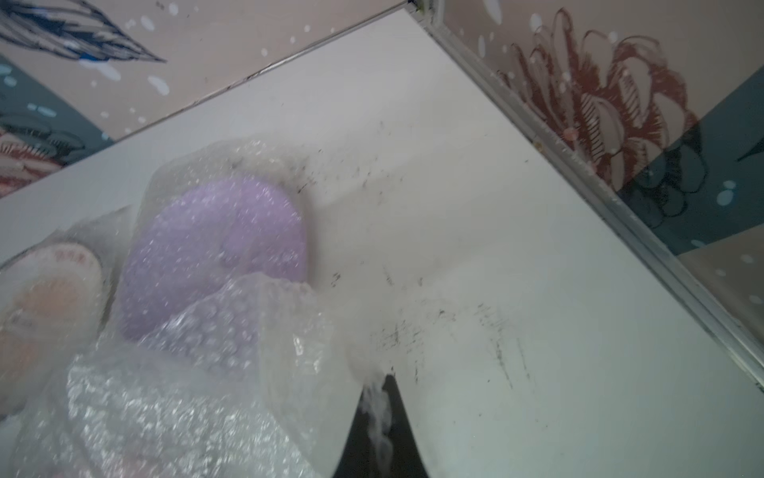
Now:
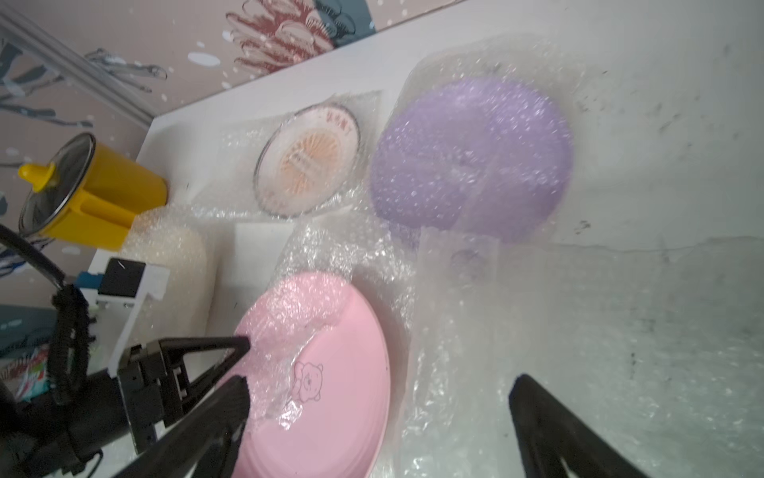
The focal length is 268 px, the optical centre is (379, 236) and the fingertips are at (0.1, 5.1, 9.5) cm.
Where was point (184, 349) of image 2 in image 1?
out of view
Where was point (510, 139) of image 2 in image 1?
[258, 228]
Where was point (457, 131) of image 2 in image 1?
[207, 235]
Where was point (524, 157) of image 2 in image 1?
[270, 242]
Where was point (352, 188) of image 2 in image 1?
[95, 339]
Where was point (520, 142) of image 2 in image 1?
[265, 229]
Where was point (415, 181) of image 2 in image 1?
[171, 304]
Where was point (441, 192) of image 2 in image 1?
[202, 305]
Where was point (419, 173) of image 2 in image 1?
[174, 292]
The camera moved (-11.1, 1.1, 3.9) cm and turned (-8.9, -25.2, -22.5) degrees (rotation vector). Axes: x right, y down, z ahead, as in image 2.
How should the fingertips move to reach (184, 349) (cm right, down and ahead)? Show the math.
Same point in image 1: out of view, so can't triangulate
Estimated depth ~ 25.6 cm
Right of the camera ~ -18.7 cm
Down from the camera ~ 10.1 cm
Offset = (right, down, depth) - fingertips = (-18.7, 10.1, 25.6) - (0.1, 5.1, 9.5) = (-18.8, 5.0, 16.1) cm
Between the fingers? no
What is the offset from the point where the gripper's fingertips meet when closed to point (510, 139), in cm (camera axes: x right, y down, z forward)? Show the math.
Same point in image 1: (258, 228)
Lens distortion: small
Corrected for the turn = (258, 228) rotated by (8.9, 25.2, 22.5) degrees = (399, 168)
Disparity in x = 399 - 510 = -111 px
Pixels from centre = 399 - 379 = 20 px
Depth = (focal length * move right - pixels from centre * move ahead) / disparity = (268 * (-11.1) - 20 * 3.9) / (-111) = (-2974.8 - 78) / (-111) = -3052.8 / (-111) = 27.5 cm
Right of the camera ~ 13.4 cm
Down from the camera ~ -9.3 cm
Offset = (right, down, depth) - fingertips = (13.4, -9.3, 27.5) - (0.1, 5.1, 9.5) = (13.3, -14.4, 18.0) cm
Between the fingers? no
